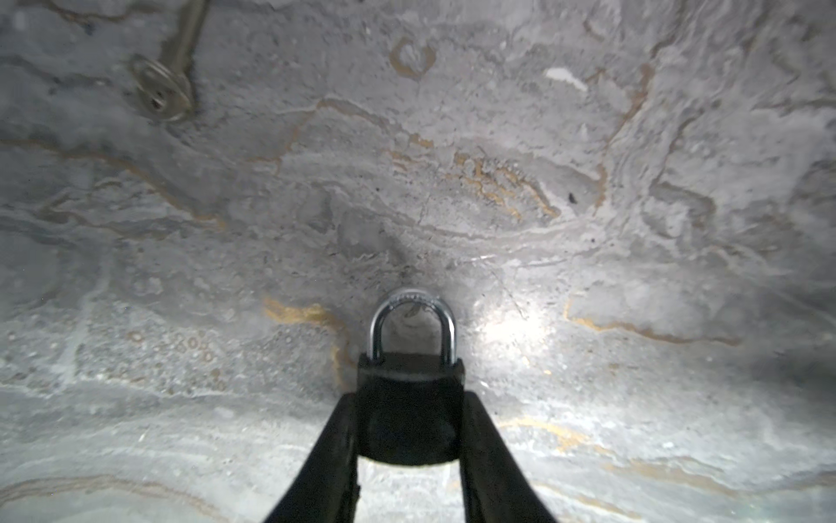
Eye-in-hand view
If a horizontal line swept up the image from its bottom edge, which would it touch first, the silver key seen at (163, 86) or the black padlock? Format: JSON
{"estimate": "the black padlock"}
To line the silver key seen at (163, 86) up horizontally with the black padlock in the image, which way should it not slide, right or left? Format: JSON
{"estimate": "left"}
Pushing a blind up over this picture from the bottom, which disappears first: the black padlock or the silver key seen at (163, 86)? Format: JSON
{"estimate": "the black padlock"}
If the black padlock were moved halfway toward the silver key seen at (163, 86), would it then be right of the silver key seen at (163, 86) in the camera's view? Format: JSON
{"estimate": "yes"}
